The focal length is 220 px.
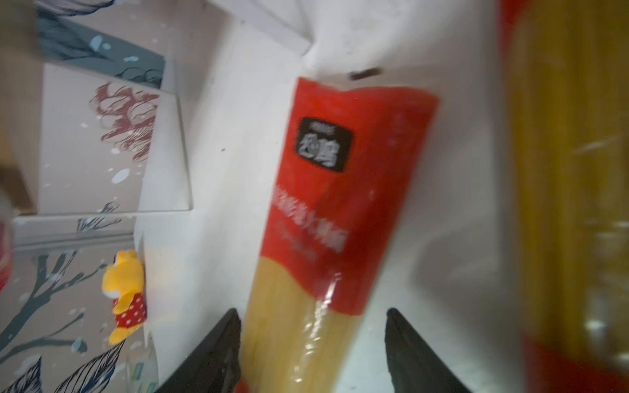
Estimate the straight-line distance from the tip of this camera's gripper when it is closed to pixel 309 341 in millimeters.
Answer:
43

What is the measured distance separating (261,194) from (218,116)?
133mm

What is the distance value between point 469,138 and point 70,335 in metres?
0.970

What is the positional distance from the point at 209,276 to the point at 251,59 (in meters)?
0.249

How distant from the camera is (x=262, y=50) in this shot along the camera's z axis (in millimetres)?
202

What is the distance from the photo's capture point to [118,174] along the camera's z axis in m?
0.632

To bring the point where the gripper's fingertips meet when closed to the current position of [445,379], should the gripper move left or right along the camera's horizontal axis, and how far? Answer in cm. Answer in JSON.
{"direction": "right", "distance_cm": 3.7}

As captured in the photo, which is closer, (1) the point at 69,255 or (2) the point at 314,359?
(2) the point at 314,359

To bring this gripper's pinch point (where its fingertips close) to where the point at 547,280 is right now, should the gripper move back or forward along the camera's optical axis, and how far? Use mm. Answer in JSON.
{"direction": "back", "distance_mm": 33}

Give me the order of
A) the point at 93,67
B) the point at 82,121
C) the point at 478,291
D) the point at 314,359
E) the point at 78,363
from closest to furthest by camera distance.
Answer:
the point at 478,291
the point at 314,359
the point at 93,67
the point at 82,121
the point at 78,363

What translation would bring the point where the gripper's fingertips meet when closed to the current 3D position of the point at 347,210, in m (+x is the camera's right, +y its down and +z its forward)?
(0.017, -0.043, 0.013)

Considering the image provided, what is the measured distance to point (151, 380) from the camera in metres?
0.495

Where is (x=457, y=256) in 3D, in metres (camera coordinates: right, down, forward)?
(0.062, 0.026, 0.096)

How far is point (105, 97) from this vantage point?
19.21 inches

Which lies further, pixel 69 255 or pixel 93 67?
pixel 69 255

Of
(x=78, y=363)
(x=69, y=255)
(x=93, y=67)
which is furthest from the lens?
(x=69, y=255)

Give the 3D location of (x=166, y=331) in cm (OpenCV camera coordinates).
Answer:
(-30.5, 26.8, 45.4)

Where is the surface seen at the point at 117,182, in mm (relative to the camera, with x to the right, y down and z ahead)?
(-579, -30, 648)

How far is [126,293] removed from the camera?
569mm

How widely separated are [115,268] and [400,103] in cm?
74.8

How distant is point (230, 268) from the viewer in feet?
0.818

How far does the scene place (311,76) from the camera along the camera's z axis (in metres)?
0.157

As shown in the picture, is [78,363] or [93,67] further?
[78,363]

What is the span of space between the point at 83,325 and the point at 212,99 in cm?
77.8

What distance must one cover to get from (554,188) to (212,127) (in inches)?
12.04

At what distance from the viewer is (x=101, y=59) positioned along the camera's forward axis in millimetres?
439

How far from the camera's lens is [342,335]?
122 millimetres
